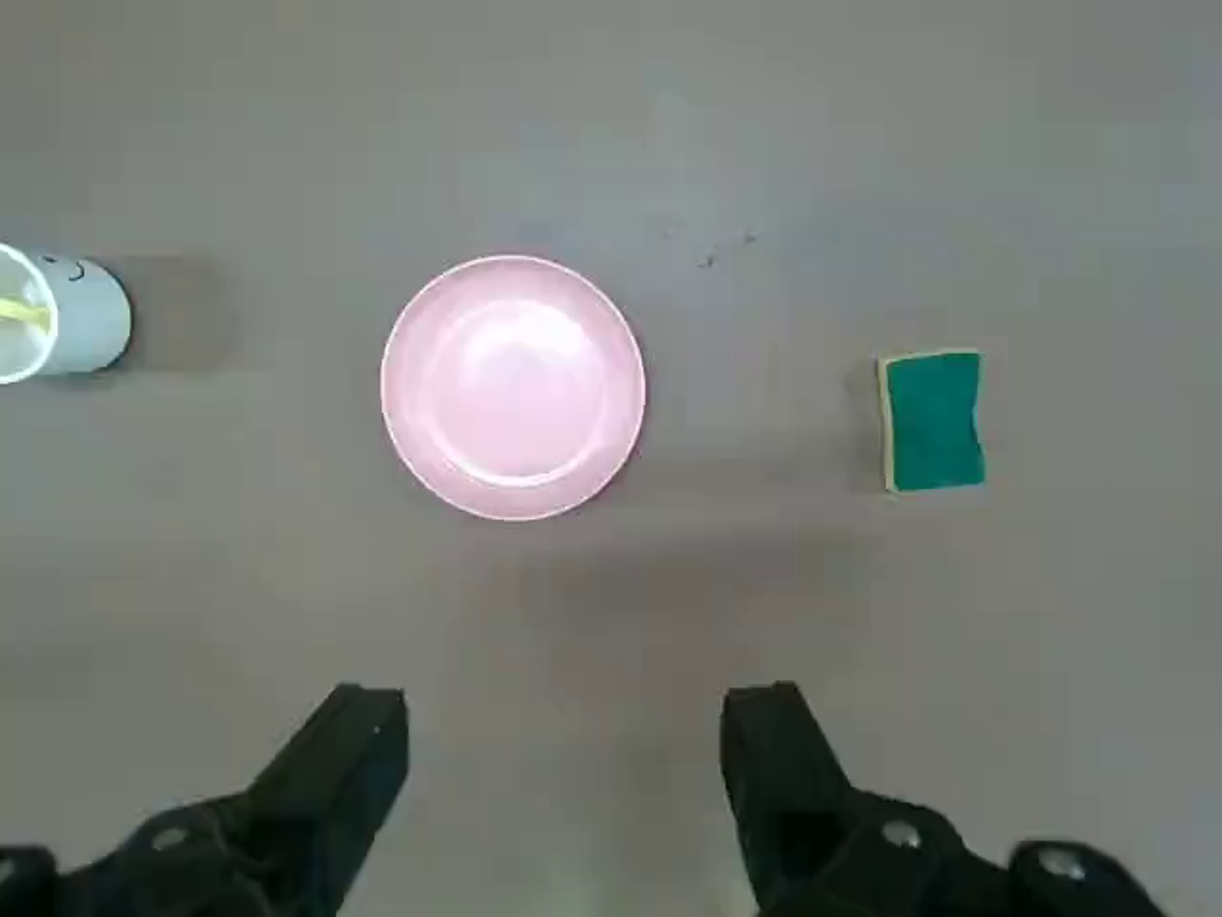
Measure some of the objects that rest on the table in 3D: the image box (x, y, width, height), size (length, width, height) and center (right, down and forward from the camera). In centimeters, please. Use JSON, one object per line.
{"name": "pink plate", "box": [382, 256, 263, 264], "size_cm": [19.4, 19.4, 1.8], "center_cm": [-7.4, -5.1, 56.9]}

